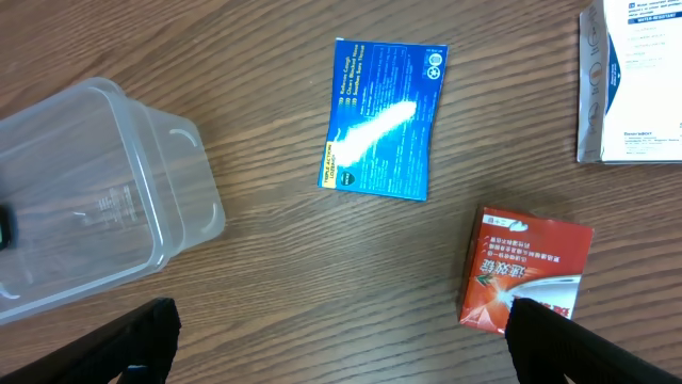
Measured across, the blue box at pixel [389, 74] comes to 7 cm.
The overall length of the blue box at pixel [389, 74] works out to 11 cm.
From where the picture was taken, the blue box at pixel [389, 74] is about 25 cm away.
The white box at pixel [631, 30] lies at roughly 21 cm from the camera.
